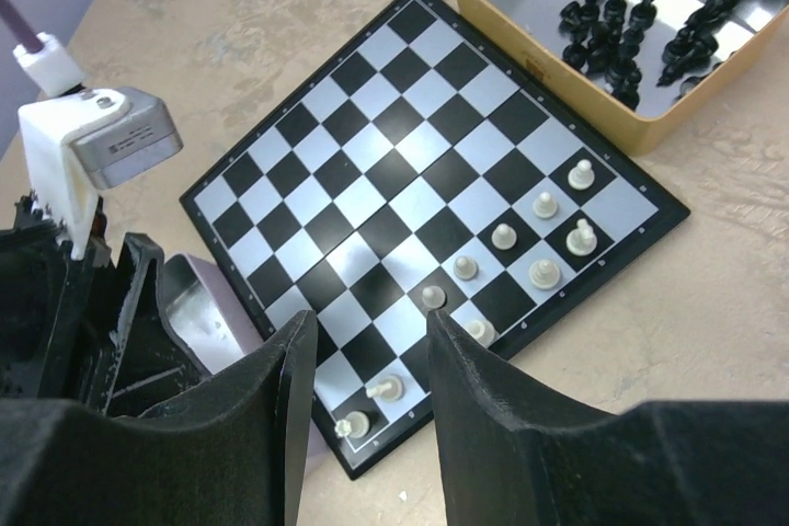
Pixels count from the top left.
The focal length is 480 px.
Question: What's the approach-axis offset to the board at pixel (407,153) from the fingertips? Give it in cm. Roughly is fine.
Answer: I'd say 21 centimetres.

Question: Sideways, where's the white pawn at pixel (581,175) compared to the fingertips? Give it in cm. Roughly is fine.
Answer: Around 13 centimetres to the right.

Question: does the tool need to go right to center on the board
Answer: yes

Question: How far does the TCP still need to travel forward to reach the level of the white pawn at pixel (581,175)? Give it in cm. Roughly is fine.
Answer: That'd be 16 centimetres.

